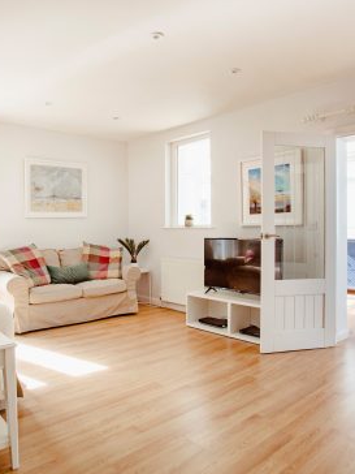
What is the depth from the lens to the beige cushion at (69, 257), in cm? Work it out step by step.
Opposite edges: (59, 256), (82, 256)
Real size across the line of sight ≈ 32.3 cm
Size in pixels = 82 - 59 = 23 px
Focal length ≈ 380 px
Distance from the camera = focal length * real size / size in pixels = 380 * 32.3 / 23 = 533.7 cm
